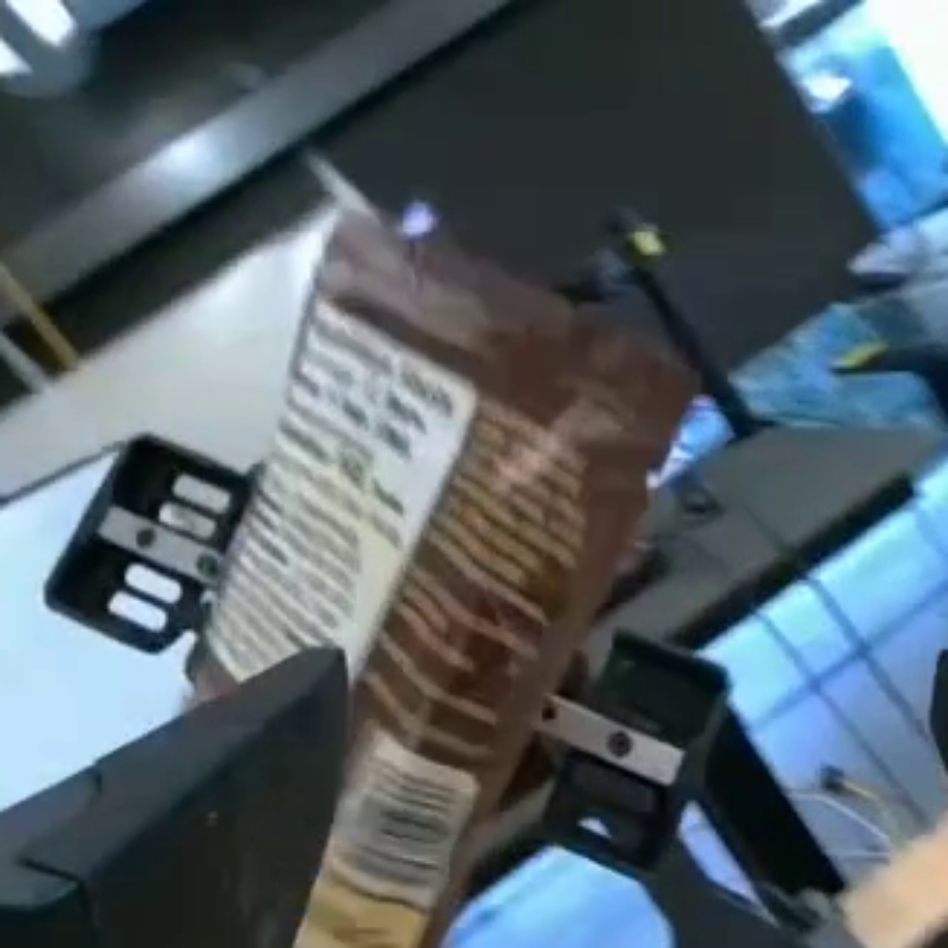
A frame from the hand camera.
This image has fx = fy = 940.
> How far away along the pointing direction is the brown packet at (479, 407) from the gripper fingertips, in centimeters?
5.8 cm.
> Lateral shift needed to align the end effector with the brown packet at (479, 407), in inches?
1.0 in left.
